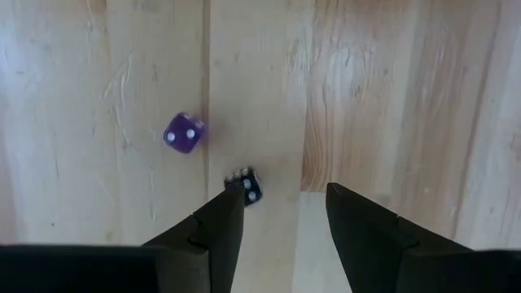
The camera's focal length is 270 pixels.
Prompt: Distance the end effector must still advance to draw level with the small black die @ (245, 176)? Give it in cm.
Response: 1.3cm

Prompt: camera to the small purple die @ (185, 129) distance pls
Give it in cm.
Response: 10.7cm

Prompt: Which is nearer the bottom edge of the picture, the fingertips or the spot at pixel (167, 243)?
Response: the spot at pixel (167, 243)

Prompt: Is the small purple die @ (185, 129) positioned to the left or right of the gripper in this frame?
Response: left

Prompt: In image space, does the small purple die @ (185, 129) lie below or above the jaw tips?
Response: above

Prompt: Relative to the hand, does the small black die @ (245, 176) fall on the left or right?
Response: left

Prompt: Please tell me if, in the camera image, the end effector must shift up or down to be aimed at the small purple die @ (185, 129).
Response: up

